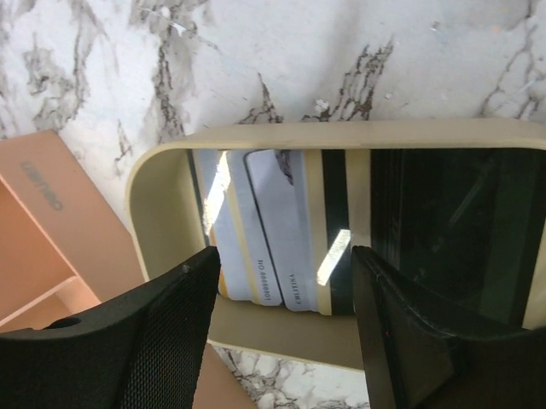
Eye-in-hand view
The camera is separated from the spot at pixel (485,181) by 5.3 inches.
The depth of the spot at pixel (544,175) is 5.0 inches.
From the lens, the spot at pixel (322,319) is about 7.2 inches away.
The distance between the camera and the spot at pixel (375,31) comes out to 5.5 inches.
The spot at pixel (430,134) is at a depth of 4.6 inches.
